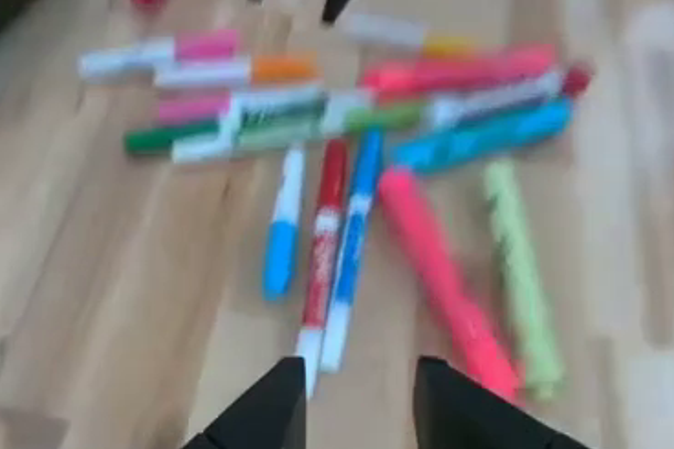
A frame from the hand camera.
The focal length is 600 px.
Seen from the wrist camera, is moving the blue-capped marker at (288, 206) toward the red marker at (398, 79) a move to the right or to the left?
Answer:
right
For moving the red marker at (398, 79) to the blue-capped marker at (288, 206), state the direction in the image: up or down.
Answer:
down
